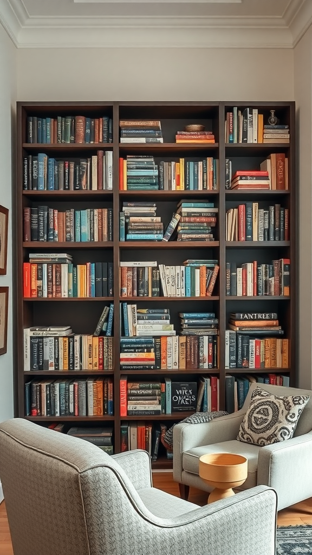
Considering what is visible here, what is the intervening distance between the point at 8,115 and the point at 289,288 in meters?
2.24

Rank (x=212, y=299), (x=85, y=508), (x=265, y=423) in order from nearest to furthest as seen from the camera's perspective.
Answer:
(x=85, y=508) < (x=265, y=423) < (x=212, y=299)

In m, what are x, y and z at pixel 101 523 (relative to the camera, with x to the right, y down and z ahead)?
(-0.14, 0.63, 1.30)

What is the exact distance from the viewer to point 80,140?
11.4 ft

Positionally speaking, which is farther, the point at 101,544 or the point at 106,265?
the point at 106,265

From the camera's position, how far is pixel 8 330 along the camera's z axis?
11.0ft

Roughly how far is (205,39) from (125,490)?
3.30 metres

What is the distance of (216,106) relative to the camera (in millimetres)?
3471

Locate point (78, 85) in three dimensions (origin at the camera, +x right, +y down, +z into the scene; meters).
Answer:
(-0.57, -1.40, 3.72)

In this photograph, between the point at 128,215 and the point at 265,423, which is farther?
the point at 128,215

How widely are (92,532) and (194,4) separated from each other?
3.26 metres

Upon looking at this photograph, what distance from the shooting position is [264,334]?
3.66m

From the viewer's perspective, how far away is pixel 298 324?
352cm

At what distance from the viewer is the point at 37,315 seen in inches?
148

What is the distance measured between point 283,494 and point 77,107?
2.68m

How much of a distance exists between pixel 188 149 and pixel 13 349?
183 centimetres

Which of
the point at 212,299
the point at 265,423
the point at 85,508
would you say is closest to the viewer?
the point at 85,508

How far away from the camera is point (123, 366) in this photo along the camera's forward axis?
3469 mm

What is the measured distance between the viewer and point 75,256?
375 centimetres

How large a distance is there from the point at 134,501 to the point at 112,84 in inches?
122

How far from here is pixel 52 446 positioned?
145 cm

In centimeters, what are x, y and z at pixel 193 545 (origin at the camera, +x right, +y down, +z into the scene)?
(11, 80, 153)
